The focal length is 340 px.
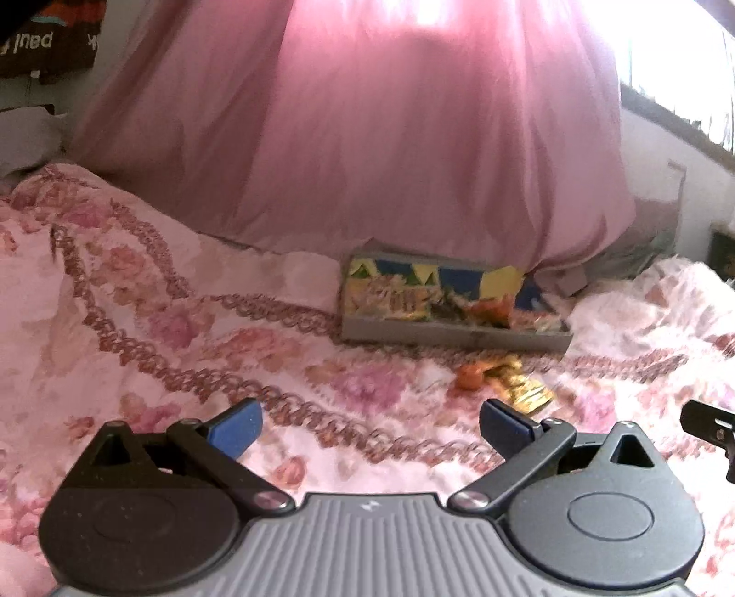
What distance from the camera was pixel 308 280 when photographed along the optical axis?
1.777 ft

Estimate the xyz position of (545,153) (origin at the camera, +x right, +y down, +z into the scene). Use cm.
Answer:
(34.5, -33.1, 56.1)

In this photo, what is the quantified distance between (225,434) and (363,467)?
20.9cm

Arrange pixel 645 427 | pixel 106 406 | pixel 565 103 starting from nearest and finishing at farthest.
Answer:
pixel 106 406 < pixel 645 427 < pixel 565 103

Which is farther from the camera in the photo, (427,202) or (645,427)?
(427,202)

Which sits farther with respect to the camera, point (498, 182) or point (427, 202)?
point (427, 202)

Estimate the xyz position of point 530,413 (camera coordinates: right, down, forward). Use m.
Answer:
(0.184, 0.111, 0.357)

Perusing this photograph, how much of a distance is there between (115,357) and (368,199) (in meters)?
0.609

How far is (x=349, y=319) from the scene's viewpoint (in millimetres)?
436

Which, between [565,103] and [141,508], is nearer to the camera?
[141,508]

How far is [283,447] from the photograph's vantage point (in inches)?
11.11

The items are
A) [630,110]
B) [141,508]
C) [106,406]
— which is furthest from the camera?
[630,110]

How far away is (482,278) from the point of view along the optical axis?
2.176 ft

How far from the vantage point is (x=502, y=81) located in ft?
1.684

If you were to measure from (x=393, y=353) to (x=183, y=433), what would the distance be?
370mm

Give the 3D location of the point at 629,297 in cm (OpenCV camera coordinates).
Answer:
(53.6, -4.4, 56.3)

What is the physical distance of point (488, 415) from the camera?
127mm

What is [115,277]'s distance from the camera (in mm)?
395

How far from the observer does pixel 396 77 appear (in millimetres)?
625

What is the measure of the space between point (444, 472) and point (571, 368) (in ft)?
0.915

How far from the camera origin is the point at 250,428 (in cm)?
12.0

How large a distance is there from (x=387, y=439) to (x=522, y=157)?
574 mm
